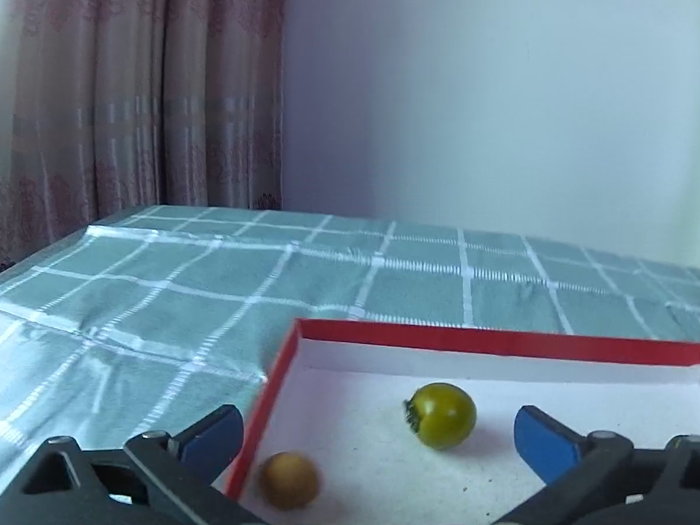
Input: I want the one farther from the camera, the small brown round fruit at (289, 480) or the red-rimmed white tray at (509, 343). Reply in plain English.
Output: Farther: the red-rimmed white tray
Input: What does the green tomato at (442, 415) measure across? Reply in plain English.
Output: About 3.3 cm, judging by the image.
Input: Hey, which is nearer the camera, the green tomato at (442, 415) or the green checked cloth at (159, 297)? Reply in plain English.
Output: Closer: the green tomato
